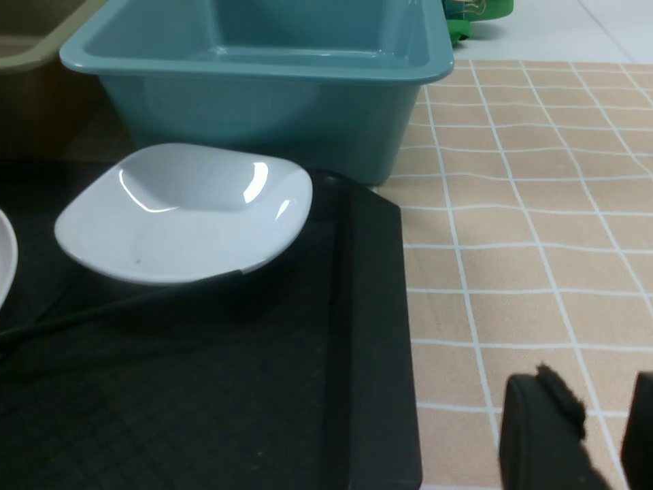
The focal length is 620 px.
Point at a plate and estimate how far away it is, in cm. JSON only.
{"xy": [186, 211], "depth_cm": 38.5}
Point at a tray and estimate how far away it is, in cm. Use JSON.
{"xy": [220, 408], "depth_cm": 27.5}
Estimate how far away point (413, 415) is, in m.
0.242
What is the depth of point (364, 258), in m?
0.320
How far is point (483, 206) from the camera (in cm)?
41.6
